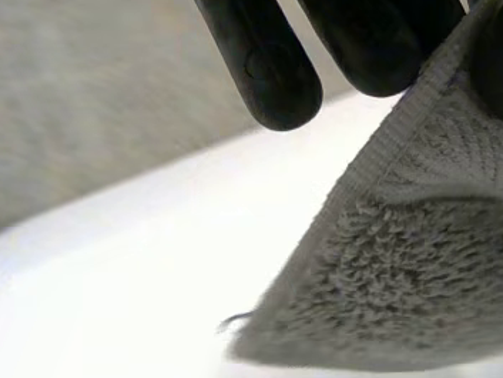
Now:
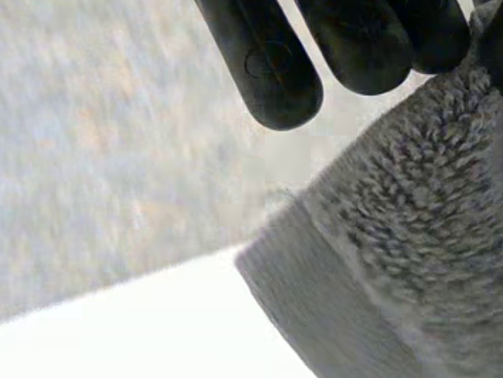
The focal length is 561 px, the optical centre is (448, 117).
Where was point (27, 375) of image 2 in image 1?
[158, 208]
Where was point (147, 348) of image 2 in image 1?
[242, 185]
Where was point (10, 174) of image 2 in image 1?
[109, 63]
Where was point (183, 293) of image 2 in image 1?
[260, 149]
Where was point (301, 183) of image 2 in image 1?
hidden
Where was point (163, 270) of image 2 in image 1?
[239, 135]
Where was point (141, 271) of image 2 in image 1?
[223, 137]
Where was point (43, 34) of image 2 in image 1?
out of view
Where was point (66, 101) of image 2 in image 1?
out of view
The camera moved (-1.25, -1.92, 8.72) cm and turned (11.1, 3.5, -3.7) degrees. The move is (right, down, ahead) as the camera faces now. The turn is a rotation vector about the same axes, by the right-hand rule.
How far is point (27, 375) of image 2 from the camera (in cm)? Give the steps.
Match in image 1: (158, 208)
Lens distortion: too large to triangulate
Depth ≈ 39.5 cm
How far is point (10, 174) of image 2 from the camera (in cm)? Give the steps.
Match in image 1: (109, 63)
Lens distortion: too large to triangulate
Depth ≈ 48.9 cm
